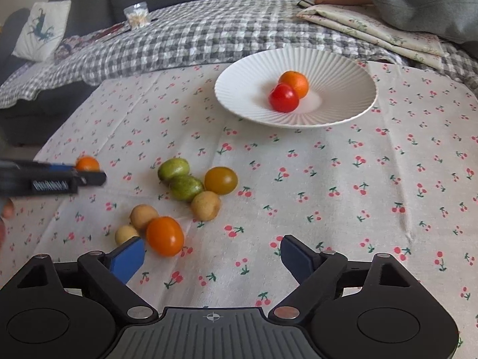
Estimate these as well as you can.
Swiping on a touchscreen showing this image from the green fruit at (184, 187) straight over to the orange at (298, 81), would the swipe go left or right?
Right.

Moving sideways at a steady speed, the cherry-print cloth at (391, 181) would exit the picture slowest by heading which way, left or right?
Left.

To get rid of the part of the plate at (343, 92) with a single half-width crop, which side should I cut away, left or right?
Right.

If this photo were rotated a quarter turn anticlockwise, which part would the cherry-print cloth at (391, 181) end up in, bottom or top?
Top.

